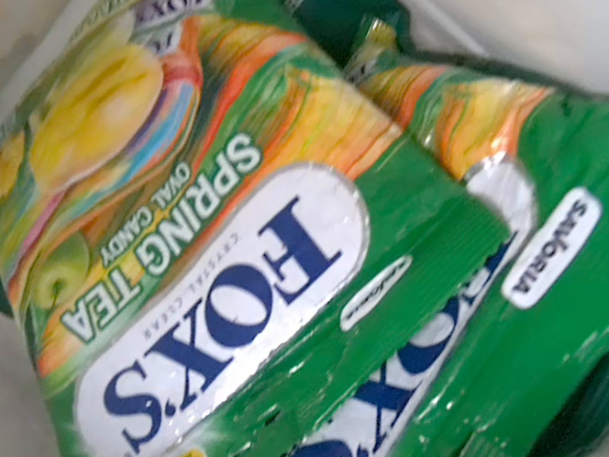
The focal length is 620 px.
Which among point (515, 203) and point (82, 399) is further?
point (82, 399)

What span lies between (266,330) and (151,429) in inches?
1.61

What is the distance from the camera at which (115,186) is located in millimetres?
197

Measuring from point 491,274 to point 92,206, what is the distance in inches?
4.82

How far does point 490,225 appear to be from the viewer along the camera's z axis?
0.147 m

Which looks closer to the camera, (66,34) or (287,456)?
(287,456)

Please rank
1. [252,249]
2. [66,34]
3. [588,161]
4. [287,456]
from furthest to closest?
[66,34] → [252,249] → [287,456] → [588,161]

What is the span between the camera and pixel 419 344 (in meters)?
0.148

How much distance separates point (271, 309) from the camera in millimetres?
163

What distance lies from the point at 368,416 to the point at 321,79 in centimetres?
9.2

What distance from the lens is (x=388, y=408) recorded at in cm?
14.5

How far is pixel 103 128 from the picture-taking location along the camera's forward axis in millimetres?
204

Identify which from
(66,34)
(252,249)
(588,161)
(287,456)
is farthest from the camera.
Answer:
(66,34)

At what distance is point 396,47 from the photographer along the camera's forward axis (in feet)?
0.782

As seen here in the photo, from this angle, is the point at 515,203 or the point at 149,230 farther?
the point at 149,230

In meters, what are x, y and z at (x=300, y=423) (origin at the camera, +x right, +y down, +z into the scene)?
(-0.001, 0.046, 0.150)

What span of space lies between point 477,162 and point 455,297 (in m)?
0.035

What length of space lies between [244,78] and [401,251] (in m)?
0.071

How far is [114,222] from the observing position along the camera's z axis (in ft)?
0.636

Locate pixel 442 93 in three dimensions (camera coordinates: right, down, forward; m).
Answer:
(0.041, -0.035, 0.181)

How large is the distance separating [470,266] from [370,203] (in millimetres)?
33

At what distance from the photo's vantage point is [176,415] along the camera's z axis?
167 mm

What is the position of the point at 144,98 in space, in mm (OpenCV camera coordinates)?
(-47, -35, 201)
